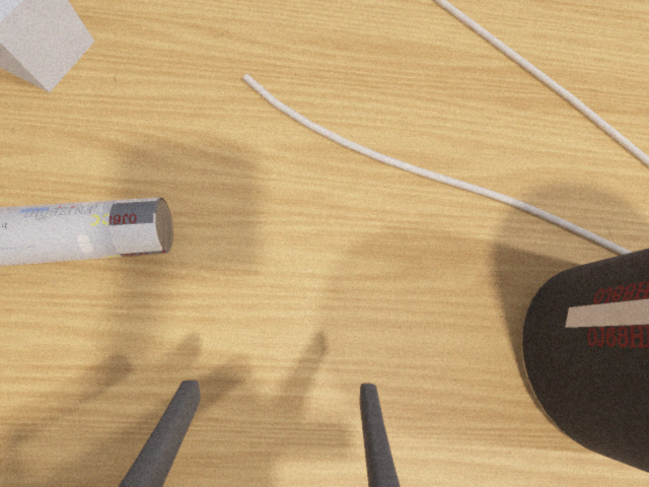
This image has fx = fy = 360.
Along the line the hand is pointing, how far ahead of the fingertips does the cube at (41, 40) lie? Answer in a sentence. Only counting the approach direction, the cube at (41, 40) is forward of the fingertip plane by 0.086m.
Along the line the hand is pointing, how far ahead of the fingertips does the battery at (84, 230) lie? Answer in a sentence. Only counting the approach direction, the battery at (84, 230) is forward of the fingertip plane by 0.041m.
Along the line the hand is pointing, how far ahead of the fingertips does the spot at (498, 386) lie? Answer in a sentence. Only counting the approach direction, the spot at (498, 386) is forward of the fingertip plane by 0.040m.
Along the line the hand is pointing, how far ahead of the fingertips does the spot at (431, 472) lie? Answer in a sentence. Only counting the approach direction, the spot at (431, 472) is forward of the fingertip plane by 0.020m.
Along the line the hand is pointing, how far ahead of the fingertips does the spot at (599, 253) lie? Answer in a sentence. Only counting the approach direction, the spot at (599, 253) is forward of the fingertip plane by 0.076m.
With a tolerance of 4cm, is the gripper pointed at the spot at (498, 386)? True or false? False.
